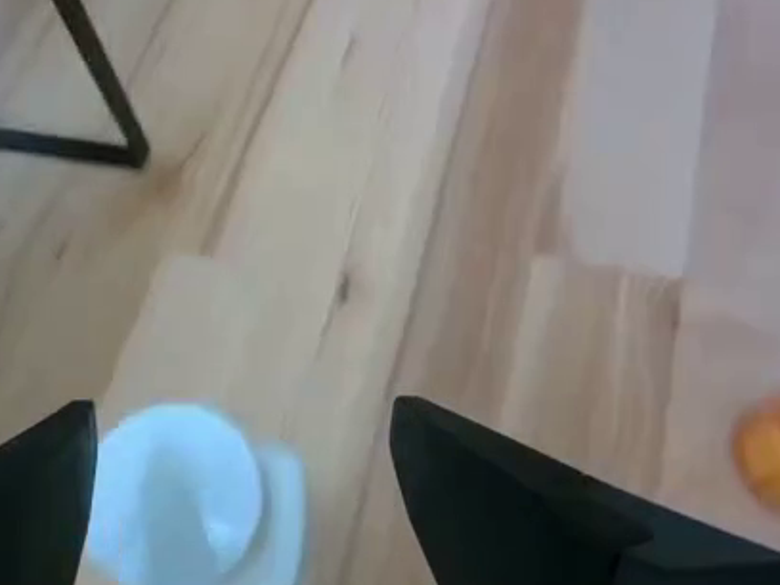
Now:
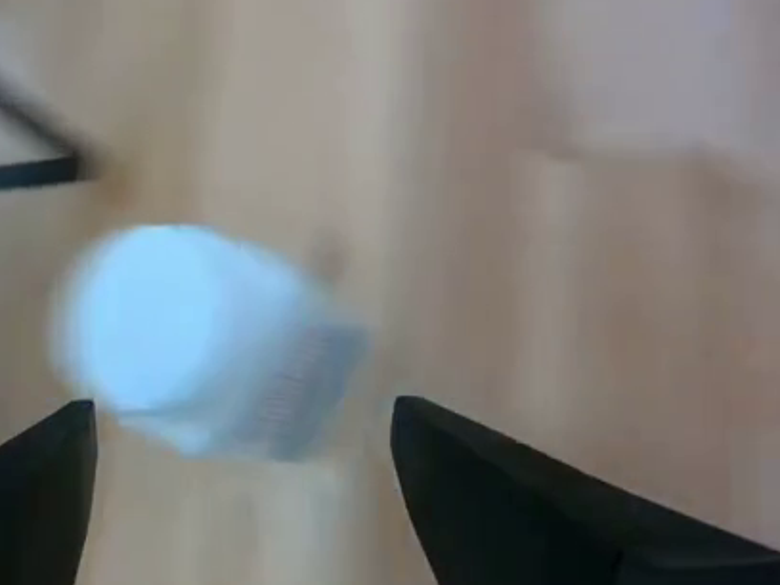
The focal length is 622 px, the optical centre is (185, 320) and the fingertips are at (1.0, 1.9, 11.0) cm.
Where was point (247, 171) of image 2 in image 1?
[288, 202]
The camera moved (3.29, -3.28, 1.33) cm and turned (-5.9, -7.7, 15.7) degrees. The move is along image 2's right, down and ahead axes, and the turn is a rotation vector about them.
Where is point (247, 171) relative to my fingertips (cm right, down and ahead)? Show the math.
Same point in image 1: (288, 202)
Lens distortion: small
Corrected for the turn = (288, 202) rotated by (5.9, 7.7, -15.7) degrees = (332, 93)
Shift in x = 332 − 247 = 85 px
Pixels from centre = 332 − 185 = 147 px
Depth = (focal length × move right − pixels from centre × move ahead) / shift = (622 × 3.29 − 147 × 1.33) / 85 = (2046.38 − 195.51) / 85 = 1850.87 / 85 = 21.8 cm
Right of the camera = (x − centre x) × depth / focal length = (247 − 185) × 21.8 / 622 = 2.2 cm
Down from the camera = (y − centre y) × depth / focal length = (171 − 320) × 21.8 / 622 = -5.2 cm
From the fingertips = (right, down, depth) − fingertips = (2.2, -5.2, 21.8) − (1.0, 1.9, 11.0) = (1.2, -7.1, 10.8) cm
Would closing now pinch that exact spot? no
